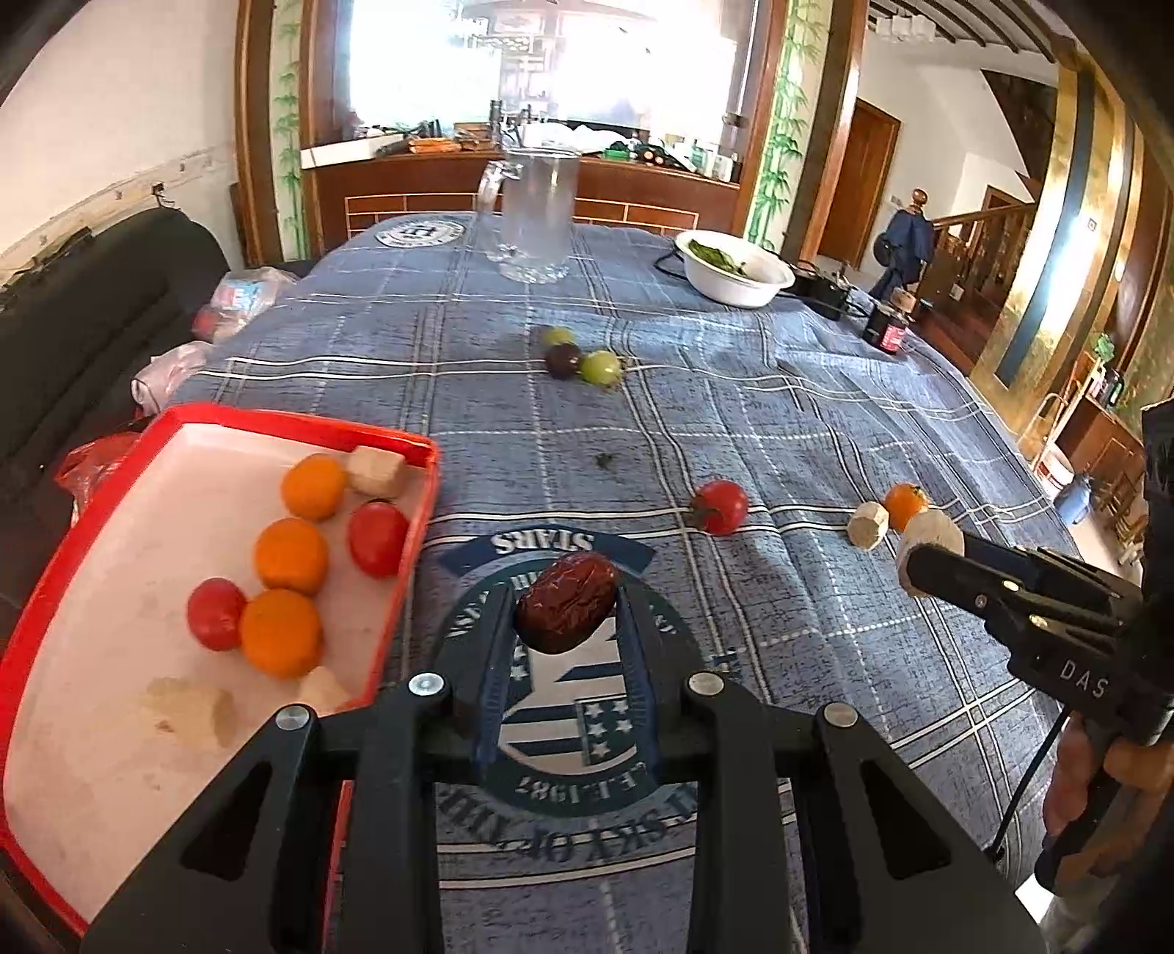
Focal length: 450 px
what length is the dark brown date close to 3.1 centimeters
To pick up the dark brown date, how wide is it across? 2.0 centimeters or so.
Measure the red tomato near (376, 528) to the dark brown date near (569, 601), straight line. They're about 10.7 centimeters apart.
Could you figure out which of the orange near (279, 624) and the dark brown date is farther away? I'd go with the orange.
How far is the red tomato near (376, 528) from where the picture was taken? Approximately 18.0 centimeters.
